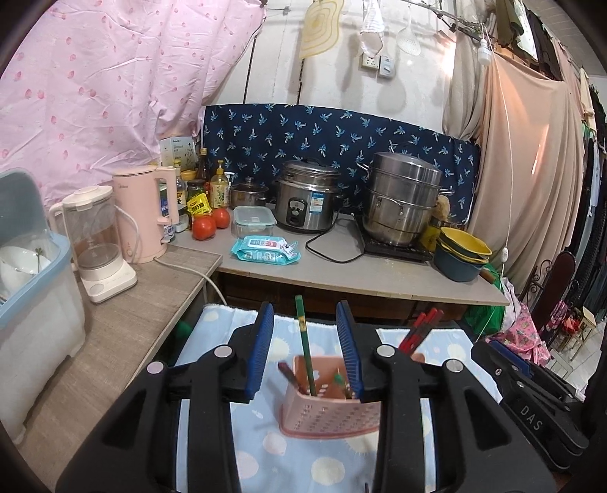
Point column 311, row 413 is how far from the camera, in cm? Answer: 22.4 cm
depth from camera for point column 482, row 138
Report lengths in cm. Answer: 83.8 cm
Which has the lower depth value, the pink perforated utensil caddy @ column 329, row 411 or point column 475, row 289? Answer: The pink perforated utensil caddy @ column 329, row 411
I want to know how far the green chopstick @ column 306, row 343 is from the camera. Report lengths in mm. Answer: 241 mm
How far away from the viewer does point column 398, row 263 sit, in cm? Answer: 80.5 cm
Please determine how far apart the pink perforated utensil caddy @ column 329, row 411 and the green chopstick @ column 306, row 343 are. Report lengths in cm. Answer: 9.1 cm
